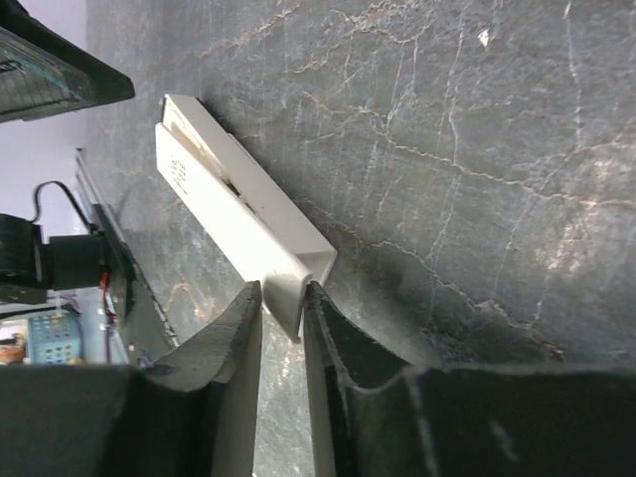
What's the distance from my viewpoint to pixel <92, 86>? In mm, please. around 203mm
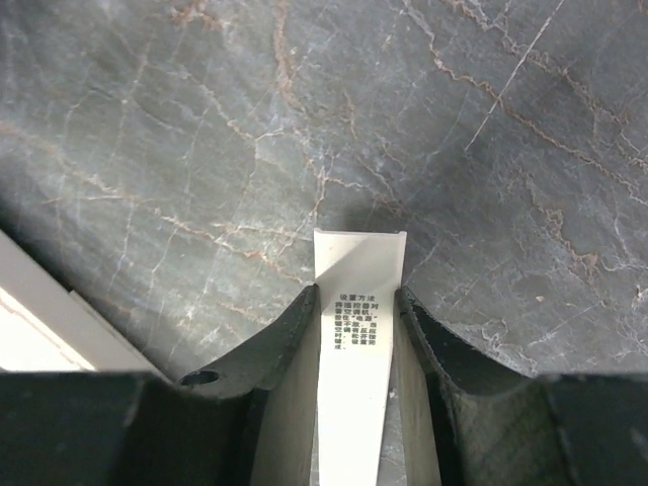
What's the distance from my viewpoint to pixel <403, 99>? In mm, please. around 134mm
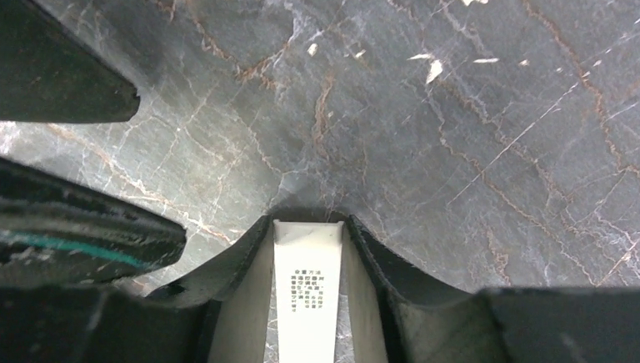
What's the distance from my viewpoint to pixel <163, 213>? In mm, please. around 150mm
